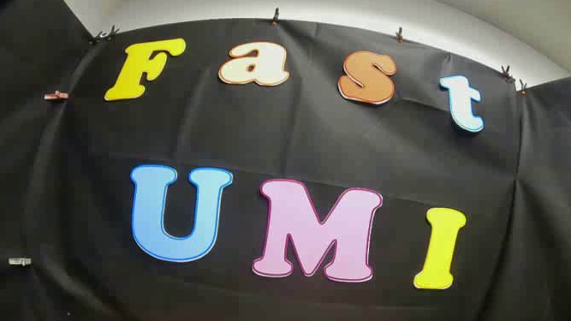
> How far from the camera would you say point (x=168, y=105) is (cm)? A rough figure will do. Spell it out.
ninety-four centimetres
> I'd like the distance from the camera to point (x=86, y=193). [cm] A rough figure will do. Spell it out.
eighty-six centimetres
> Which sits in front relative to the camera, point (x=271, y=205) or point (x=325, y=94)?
point (x=271, y=205)
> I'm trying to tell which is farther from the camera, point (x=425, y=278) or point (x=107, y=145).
point (x=107, y=145)
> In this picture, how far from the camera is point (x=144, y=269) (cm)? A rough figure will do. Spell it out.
seventy-eight centimetres
